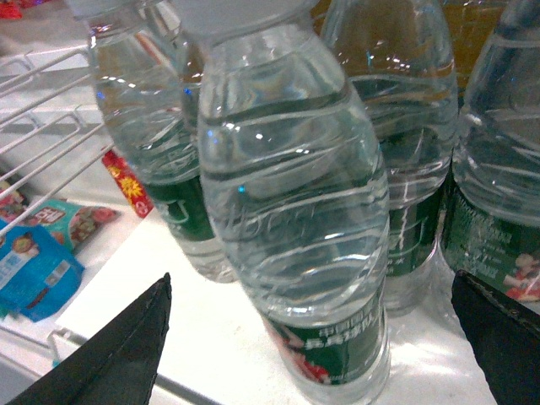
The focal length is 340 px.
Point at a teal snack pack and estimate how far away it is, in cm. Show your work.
Position in the image: (40, 273)
Opposite edges: (41, 227), (41, 319)
Apparent size = 319 - 227 = 92 px
Real size: about 16.5 cm
Depth = focal length * real size / apparent size = 340 * 16.5 / 92 = 61.0 cm
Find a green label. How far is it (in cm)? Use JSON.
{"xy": [495, 249], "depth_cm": 14.7}
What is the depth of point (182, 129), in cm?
19.3
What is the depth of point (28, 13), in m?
0.488
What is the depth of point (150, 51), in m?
0.178
